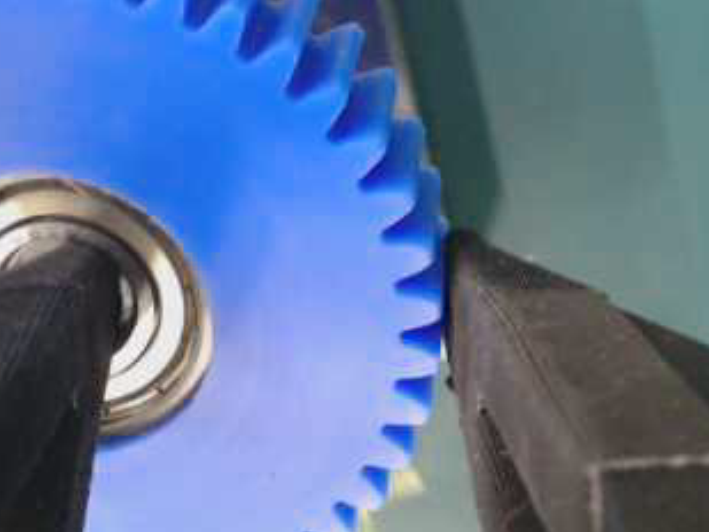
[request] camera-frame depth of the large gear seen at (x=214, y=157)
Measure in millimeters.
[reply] approximately 145 mm
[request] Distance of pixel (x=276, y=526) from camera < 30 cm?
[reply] yes
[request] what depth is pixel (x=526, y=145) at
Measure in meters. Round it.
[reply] approximately 0.26 m
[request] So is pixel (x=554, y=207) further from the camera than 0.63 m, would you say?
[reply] no
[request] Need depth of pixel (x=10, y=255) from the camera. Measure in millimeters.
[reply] approximately 156 mm
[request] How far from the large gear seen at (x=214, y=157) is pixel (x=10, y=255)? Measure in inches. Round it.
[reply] approximately 1 in
